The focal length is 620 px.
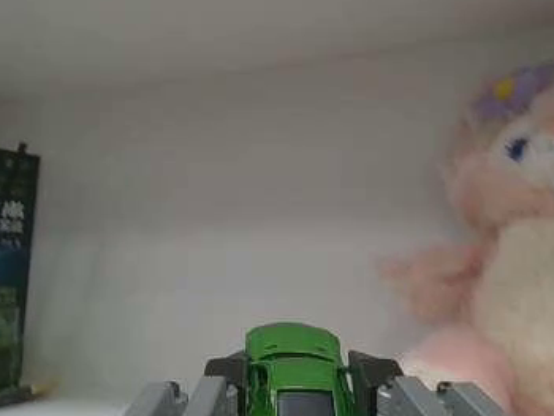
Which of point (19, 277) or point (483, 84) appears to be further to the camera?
point (19, 277)

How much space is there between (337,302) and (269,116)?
0.194 m

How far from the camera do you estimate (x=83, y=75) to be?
0.637 meters

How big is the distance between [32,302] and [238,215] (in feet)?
0.898

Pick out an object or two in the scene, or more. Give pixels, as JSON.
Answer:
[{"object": "green toy car", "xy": [296, 377]}]

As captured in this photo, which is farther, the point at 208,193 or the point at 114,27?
the point at 208,193

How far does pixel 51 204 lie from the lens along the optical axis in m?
0.705

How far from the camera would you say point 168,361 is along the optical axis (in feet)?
2.072

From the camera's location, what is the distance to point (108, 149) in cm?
68.3

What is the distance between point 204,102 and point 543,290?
38.5cm

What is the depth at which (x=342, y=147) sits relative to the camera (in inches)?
23.13

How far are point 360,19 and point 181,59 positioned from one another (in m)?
0.178

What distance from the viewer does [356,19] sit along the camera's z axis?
51.3cm

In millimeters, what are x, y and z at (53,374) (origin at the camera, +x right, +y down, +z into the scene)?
(-250, 186, 680)

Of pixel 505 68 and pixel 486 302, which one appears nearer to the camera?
pixel 486 302

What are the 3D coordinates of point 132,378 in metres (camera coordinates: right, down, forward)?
(-0.153, 0.181, 0.644)

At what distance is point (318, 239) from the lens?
58.8 centimetres

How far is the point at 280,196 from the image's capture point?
605 millimetres
